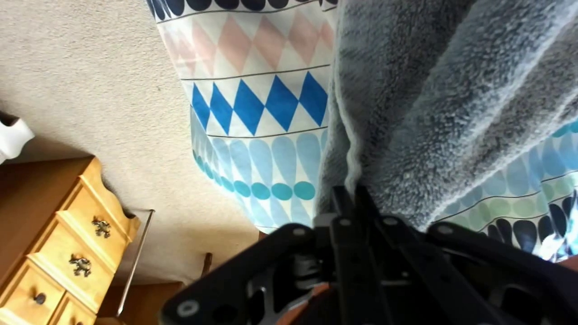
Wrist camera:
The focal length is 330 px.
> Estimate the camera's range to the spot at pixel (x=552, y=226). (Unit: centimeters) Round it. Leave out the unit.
30
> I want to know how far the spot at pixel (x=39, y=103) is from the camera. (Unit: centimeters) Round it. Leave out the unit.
102
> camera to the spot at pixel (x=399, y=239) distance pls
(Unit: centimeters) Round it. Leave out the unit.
11
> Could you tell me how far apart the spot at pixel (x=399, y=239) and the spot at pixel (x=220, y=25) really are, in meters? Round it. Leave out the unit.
0.19
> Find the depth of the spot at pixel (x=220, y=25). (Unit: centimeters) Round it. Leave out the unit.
23
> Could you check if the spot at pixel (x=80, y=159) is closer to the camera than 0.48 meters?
no
